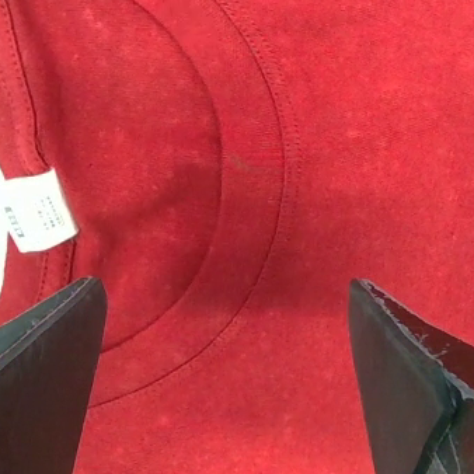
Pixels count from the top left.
Q: Is the white label at 38,216 to the left or right of the gripper in the image?
A: Left.
Q: Taking the white label at 38,216 as the fixed target, in which direction, right or left, must the red cloth at 293,77 travel within the frame?
A: Left.
Q: In the frame, which way do you look from the white label at 38,216 to find the red cloth at 293,77: down or up?
A: Up.
